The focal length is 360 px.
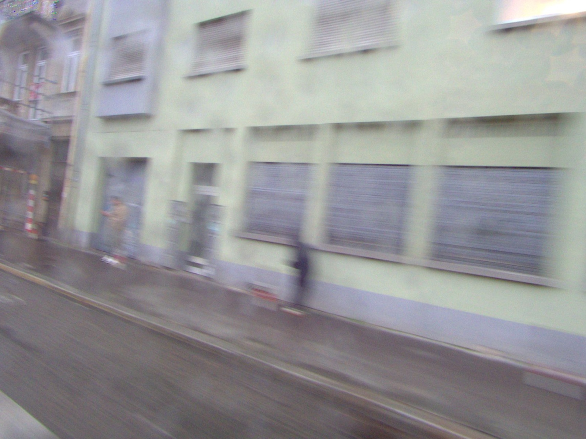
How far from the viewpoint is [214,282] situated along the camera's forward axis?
8.23m

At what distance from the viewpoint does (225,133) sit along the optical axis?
8.72 meters

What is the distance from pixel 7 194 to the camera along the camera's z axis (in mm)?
12249

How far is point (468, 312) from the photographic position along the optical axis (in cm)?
562

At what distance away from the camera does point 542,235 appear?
5435mm

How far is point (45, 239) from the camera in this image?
1259cm

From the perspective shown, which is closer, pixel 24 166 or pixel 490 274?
pixel 490 274

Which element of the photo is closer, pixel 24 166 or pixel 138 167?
pixel 138 167

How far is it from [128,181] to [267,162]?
510 cm

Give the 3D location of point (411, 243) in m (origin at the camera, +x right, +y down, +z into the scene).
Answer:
(2.07, 0.41, 6.35)

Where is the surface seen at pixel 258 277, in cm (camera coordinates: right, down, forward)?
(-75, 119, 769)

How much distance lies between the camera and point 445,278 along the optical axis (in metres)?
5.83

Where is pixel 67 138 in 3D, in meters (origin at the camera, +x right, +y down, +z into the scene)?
(-7.77, -2.69, 12.49)

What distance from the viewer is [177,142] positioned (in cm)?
937

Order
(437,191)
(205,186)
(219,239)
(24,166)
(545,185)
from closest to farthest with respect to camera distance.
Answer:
1. (545,185)
2. (437,191)
3. (219,239)
4. (205,186)
5. (24,166)

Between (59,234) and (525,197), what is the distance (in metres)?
13.8

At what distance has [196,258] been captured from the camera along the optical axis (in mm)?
9061

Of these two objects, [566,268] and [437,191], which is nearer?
[566,268]

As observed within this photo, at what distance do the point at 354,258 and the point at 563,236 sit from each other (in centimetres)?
313

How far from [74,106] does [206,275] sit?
26.6 feet

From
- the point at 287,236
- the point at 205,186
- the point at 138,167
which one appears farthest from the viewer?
the point at 138,167

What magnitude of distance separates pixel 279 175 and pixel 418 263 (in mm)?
3475

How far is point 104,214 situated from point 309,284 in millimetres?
6031
